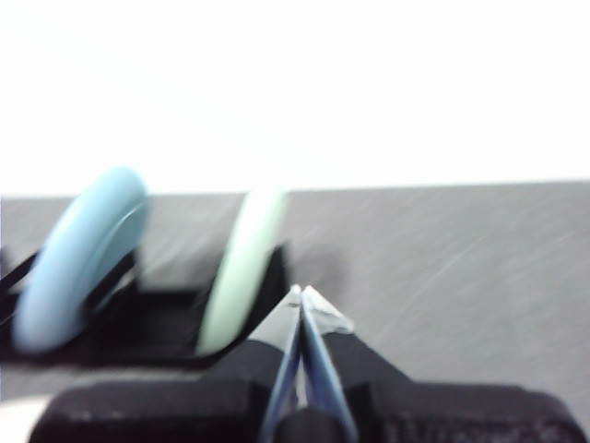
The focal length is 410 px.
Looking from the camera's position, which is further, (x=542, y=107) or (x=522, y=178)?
(x=522, y=178)

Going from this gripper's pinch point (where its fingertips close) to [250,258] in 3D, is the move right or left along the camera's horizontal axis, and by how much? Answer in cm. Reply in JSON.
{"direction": "left", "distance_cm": 4.0}

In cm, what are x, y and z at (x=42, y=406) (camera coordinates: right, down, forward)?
(-21.6, 15.5, 34.6)

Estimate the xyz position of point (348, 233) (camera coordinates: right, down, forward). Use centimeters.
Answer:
(6.9, 2.1, 62.9)

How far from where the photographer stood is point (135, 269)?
484 millimetres

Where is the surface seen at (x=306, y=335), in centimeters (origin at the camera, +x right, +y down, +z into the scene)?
(0.1, 3.1, 11.2)

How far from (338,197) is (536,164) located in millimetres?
352

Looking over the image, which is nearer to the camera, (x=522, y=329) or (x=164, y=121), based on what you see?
(x=522, y=329)

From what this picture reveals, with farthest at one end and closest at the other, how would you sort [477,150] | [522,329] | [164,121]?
[164,121]
[477,150]
[522,329]

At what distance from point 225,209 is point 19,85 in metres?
0.476

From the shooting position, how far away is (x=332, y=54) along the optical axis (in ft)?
2.325

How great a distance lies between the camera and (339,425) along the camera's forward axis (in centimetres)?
7.8

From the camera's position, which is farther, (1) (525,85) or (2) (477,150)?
(2) (477,150)

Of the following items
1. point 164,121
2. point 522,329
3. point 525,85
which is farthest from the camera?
point 164,121

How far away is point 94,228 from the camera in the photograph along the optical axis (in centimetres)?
34.9

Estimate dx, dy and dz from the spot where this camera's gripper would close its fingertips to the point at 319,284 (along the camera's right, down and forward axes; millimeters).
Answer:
(21, 54, 381)

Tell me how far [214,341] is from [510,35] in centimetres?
63.4

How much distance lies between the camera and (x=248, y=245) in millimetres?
314

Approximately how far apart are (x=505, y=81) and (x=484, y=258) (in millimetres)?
328

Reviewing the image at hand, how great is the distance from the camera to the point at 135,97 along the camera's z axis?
78.8 centimetres

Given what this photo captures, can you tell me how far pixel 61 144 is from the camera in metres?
0.846

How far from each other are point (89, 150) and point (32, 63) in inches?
7.23

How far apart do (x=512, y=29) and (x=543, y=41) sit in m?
0.053

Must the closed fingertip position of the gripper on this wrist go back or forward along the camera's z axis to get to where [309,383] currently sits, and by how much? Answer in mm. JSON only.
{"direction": "back", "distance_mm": 25}

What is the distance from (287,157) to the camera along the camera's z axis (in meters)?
0.804

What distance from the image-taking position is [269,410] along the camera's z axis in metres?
0.076

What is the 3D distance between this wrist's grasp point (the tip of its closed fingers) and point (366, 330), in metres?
0.321
